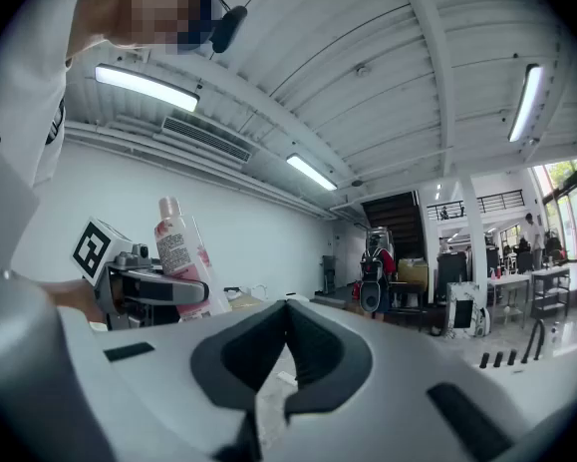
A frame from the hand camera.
Range to the point at (x=313, y=138) in feet? No need to be exact.
Answer: approximately 6 ft
Tell me the distance from the viewpoint to the point at (x=269, y=244). In feet, please. No need to be exact.
Answer: approximately 11 ft
Please tell me the depth of the point at (x=324, y=263) as seen from the camera. In feet, please. No need to be exact.
Answer: approximately 14 ft
Depth-wise, the point at (x=188, y=149) or the point at (x=420, y=264): which comes first?
Answer: the point at (x=188, y=149)
